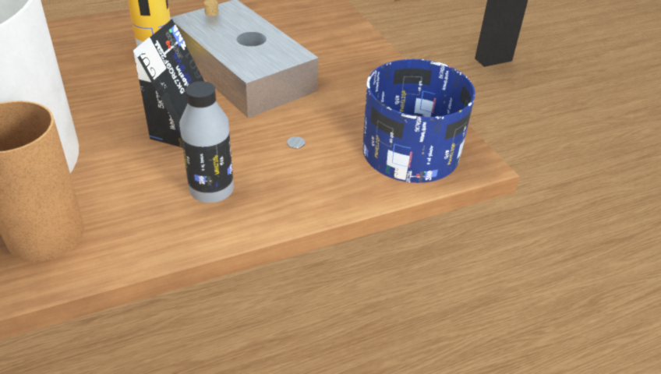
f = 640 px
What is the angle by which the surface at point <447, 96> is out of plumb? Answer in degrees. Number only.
1
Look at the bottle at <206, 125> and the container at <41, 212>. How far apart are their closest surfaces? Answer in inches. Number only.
4.6
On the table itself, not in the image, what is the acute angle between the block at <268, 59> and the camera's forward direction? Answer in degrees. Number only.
40
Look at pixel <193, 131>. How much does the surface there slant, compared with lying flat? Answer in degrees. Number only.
65
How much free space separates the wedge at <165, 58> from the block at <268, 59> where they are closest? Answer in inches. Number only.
0.9
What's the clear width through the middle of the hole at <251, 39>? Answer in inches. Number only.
1.7
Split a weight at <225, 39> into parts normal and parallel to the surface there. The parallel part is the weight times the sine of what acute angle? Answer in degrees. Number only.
0
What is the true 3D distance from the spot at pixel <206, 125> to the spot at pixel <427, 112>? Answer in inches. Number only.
12.3
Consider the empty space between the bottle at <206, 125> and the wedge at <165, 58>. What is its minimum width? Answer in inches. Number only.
2.1
